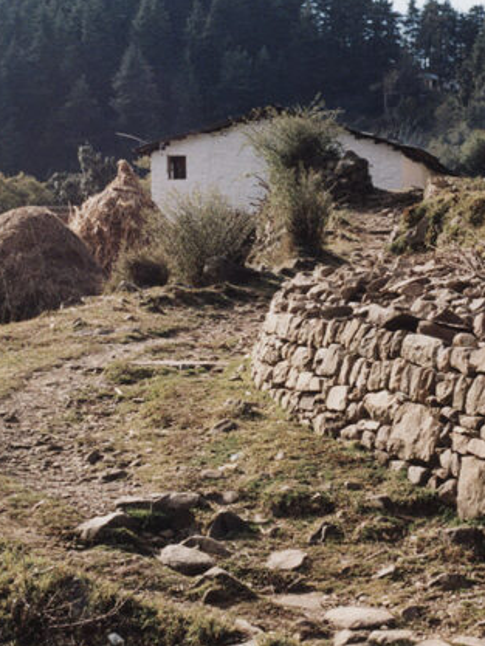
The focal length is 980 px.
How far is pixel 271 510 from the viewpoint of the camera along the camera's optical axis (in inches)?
234

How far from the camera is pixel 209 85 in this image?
2901 inches

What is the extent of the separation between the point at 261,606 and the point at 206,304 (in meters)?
9.38

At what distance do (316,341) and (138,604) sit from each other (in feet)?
12.3

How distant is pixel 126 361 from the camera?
10324mm

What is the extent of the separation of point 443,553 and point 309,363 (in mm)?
2764

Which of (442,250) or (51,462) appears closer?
(51,462)

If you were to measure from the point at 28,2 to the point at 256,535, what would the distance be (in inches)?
3180

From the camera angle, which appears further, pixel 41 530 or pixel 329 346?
pixel 329 346

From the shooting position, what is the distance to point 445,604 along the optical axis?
4.71 m

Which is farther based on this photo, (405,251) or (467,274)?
(405,251)

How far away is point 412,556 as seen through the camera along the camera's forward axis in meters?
5.25

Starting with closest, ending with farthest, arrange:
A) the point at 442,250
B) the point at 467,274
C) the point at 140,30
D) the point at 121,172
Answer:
the point at 467,274
the point at 442,250
the point at 121,172
the point at 140,30

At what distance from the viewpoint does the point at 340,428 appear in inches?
278

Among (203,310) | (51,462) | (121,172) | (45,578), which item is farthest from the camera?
(121,172)

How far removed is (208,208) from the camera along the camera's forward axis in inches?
618

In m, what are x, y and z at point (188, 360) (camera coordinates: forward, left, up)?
(10.50, 0.58, -0.40)

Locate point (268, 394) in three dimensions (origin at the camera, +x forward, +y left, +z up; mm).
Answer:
(8436, -228, -616)

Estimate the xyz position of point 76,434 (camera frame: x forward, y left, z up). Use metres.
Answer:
(8.00, 1.36, -0.91)

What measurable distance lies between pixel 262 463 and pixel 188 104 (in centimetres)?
6826

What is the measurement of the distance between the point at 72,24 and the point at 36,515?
255 ft

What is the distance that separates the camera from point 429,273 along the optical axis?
29.2 ft

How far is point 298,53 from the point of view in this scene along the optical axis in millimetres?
77395
